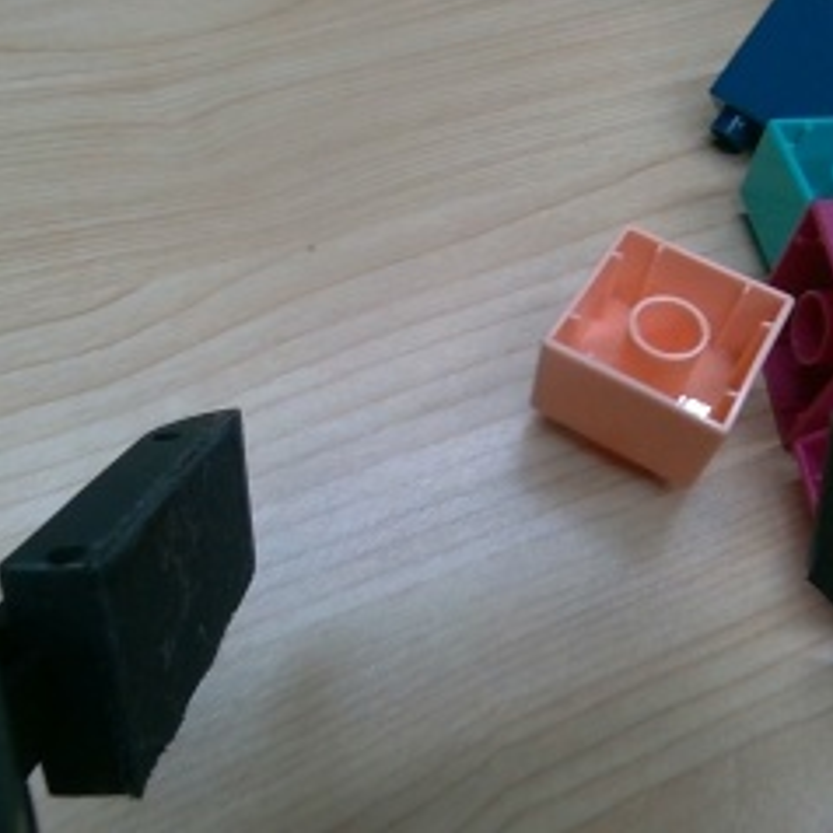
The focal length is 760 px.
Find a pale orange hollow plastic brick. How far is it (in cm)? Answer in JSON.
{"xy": [663, 337], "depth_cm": 13.3}
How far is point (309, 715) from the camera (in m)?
0.114
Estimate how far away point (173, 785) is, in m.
0.108
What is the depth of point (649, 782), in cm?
11.1
